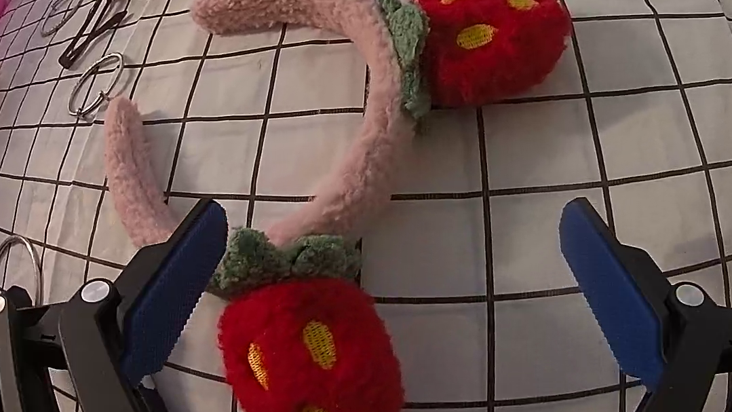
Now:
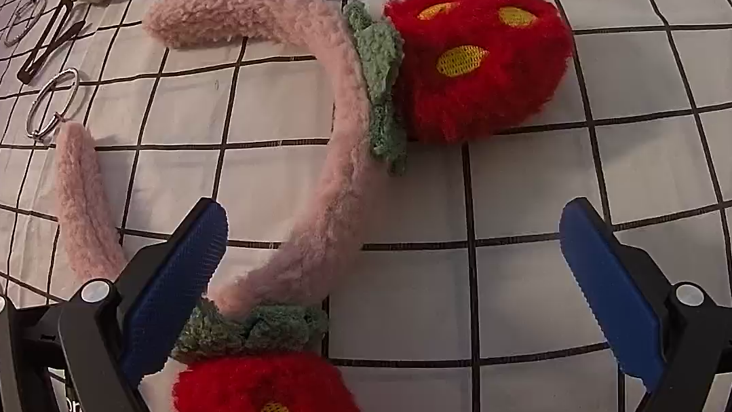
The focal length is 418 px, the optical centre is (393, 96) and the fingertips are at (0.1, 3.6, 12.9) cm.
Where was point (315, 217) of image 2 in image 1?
[356, 160]
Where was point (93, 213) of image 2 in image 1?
[142, 176]
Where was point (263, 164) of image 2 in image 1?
[303, 130]
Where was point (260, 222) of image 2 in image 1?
[299, 179]
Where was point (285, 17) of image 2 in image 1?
[324, 4]
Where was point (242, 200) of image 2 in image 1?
[283, 161]
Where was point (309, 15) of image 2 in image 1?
[347, 1]
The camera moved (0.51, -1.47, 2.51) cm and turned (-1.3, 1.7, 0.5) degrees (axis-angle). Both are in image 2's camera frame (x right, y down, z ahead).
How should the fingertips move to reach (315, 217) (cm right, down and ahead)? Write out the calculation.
Same point in image 1: (356, 160)
Lens distortion: small
Corrected for the turn = (356, 160) rotated by (1.3, -1.7, -0.5) degrees = (344, 151)
Parallax in y = 151 - 217 = -66 px
Pixels from centre = 151 - 96 = 55 px
Depth = (focal length * move down - pixels from centre * move ahead) / parallax = (418 * (-1.47) - 55 * 2.51) / (-66) = (-614.46 - 138.05) / (-66) = -752.51 / (-66) = 11.4 cm
Right of the camera = (x - centre x) * depth / focal length = (315 - 393) * 11.4 / 418 = -2.1 cm
Down from the camera = (y - centre y) * depth / focal length = (217 - 96) * 11.4 / 418 = 3.3 cm
Offset = (right, down, depth) - fingertips = (-2.1, 3.3, 11.4) - (0.1, 3.6, 12.9) = (-2.2, -0.3, -1.5) cm
If I closed now, would that point be between the fingertips? maybe
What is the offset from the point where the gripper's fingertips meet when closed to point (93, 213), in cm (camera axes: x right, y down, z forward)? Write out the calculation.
Same point in image 1: (142, 176)
Lens distortion: too large to triangulate
Depth by eye ≈ 13.5 cm
Right of the camera ≈ -12.4 cm
Down from the camera ≈ 4.8 cm
Offset = (right, down, depth) - fingertips = (-12.4, 4.8, 13.5) - (0.1, 3.6, 12.9) = (-12.5, 1.2, 0.6) cm
If I closed now, would that point be between the fingertips? no
